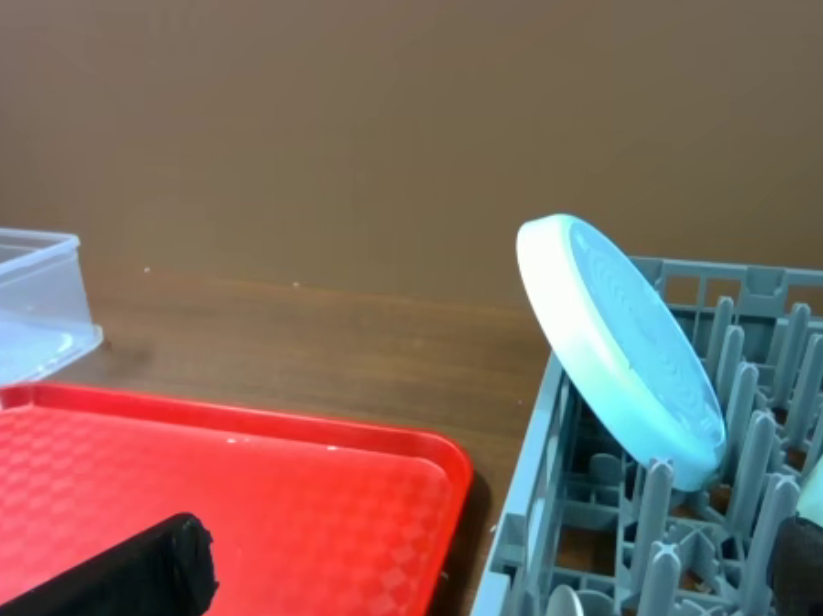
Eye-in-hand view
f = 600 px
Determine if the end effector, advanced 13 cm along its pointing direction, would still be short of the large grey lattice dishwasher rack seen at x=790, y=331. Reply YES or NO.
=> YES
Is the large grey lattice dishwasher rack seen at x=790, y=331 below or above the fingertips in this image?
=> above
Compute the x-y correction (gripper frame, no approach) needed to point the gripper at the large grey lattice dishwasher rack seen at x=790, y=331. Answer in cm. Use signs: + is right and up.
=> +22.4, -11.6
